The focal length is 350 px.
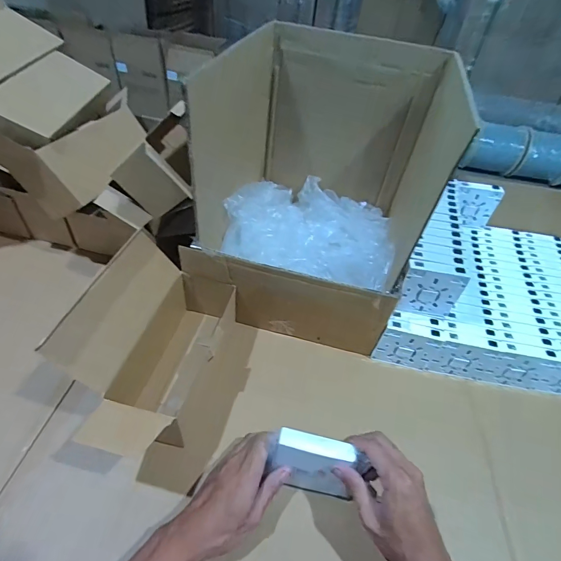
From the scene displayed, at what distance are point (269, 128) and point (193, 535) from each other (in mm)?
622

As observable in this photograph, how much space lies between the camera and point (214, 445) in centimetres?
46.3

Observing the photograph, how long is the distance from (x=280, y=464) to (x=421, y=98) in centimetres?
58.6

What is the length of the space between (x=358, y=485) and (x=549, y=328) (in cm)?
41.6

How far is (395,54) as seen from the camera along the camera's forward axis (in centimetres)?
55.1

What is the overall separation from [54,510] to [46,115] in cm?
52.4

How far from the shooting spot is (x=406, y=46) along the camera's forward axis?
1.768 ft

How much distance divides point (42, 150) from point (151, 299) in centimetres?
27.5

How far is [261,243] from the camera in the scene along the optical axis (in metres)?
0.576

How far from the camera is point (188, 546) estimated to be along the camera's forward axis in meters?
0.345

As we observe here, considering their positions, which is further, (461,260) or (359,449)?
(461,260)

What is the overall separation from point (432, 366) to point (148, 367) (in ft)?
1.443

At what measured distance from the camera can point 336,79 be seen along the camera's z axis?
0.597 metres

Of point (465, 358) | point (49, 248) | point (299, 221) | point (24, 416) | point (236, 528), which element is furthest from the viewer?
point (49, 248)

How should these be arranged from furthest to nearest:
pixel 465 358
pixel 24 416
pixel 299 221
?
pixel 299 221, pixel 465 358, pixel 24 416

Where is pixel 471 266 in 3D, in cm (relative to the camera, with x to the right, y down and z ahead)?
(35.0, -2.7, 64.4)

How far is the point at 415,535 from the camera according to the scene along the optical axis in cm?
33.6

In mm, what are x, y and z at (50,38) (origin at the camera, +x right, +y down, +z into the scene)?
(-399, -420, 609)

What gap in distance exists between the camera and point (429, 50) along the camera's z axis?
532mm

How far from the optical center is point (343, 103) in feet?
2.036

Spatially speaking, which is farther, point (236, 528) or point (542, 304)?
point (542, 304)

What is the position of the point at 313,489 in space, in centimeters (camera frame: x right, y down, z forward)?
(4.0, 25.5, 42.8)

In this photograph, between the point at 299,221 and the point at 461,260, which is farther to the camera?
the point at 299,221
